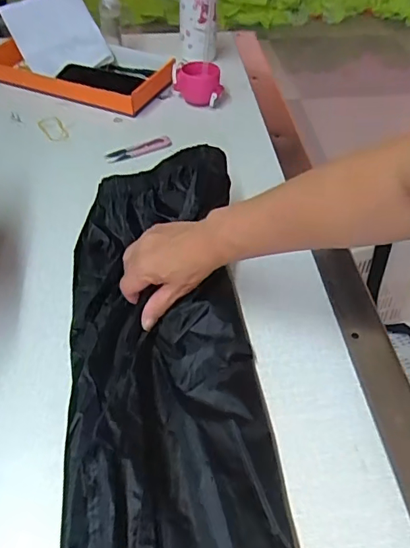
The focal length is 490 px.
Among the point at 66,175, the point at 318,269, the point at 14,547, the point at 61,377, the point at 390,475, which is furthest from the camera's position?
the point at 66,175

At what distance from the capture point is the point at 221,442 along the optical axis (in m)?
0.40

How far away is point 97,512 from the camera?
0.36 meters

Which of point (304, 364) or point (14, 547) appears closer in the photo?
point (14, 547)

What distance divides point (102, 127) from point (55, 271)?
1.101 ft

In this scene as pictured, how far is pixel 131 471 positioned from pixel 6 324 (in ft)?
0.82

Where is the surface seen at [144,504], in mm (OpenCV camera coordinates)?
(-43, 166, 346)

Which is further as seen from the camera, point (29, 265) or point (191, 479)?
point (29, 265)

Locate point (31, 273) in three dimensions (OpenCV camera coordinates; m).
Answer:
(-0.204, 0.000, 0.577)

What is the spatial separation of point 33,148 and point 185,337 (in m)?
0.45

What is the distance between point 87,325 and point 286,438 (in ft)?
0.73

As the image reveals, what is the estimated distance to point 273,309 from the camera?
1.792 feet

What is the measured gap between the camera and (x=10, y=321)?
21.08 inches

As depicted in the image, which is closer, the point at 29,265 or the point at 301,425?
the point at 301,425

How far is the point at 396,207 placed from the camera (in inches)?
14.13

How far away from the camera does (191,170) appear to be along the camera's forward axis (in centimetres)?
56.0

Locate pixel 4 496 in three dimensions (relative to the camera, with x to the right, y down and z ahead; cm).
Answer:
(-16.6, 18.4, 39.7)

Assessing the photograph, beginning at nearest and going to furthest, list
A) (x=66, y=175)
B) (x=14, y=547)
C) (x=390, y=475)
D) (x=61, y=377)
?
(x=14, y=547) < (x=390, y=475) < (x=61, y=377) < (x=66, y=175)

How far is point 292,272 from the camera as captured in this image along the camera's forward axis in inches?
22.60

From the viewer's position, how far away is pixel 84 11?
0.94 metres

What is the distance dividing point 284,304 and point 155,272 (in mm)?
156

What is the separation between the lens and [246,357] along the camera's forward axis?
478 mm

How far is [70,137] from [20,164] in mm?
103
